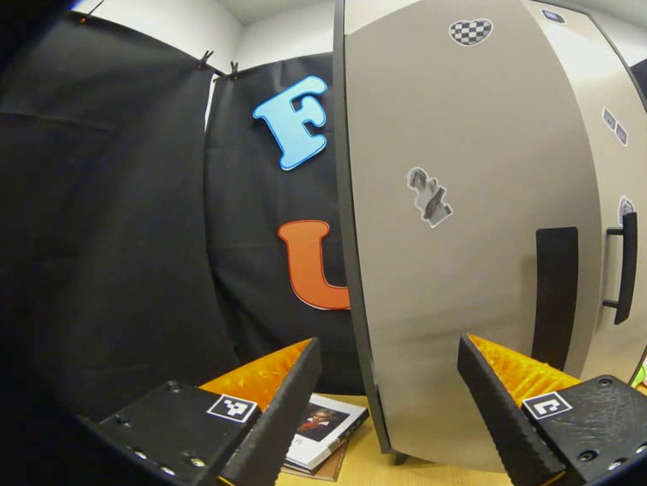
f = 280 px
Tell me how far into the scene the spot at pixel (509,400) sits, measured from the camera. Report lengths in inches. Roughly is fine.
~3 in
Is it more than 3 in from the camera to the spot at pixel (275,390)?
Yep
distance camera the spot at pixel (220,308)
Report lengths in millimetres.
~819 mm
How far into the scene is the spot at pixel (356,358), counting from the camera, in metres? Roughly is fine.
~0.77 m
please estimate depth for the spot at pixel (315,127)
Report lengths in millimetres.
~779 mm
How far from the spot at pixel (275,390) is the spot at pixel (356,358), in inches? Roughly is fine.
~30 in
